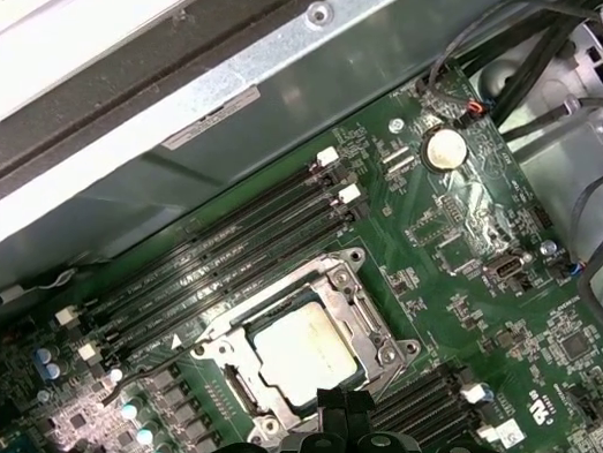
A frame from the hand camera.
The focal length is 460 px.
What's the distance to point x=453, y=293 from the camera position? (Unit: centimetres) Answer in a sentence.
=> Relative to the camera, point x=453, y=293 sits at a depth of 23.2 centimetres.
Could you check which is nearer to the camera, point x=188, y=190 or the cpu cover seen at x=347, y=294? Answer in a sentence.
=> The nearer to the camera, of point x=188, y=190 and the cpu cover seen at x=347, y=294, is point x=188, y=190.
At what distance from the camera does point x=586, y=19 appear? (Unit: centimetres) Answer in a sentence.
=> From the viewpoint of this photo, point x=586, y=19 is 22.2 centimetres away.
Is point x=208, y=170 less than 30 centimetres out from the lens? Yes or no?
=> yes
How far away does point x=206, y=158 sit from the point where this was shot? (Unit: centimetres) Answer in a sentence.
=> The z-distance from the camera to point x=206, y=158 is 16.3 centimetres.
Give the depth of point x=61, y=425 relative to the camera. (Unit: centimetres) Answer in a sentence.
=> Seen from the camera, point x=61, y=425 lies at a depth of 23.9 centimetres.
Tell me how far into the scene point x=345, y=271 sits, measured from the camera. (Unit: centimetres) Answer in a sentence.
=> Relative to the camera, point x=345, y=271 sits at a depth of 22.9 centimetres.
